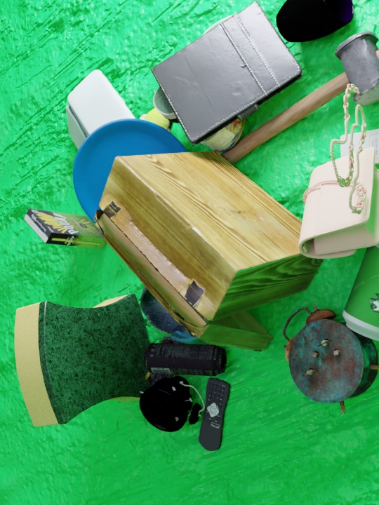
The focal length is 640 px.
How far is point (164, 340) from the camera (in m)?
1.138
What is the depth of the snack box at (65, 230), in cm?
124.1
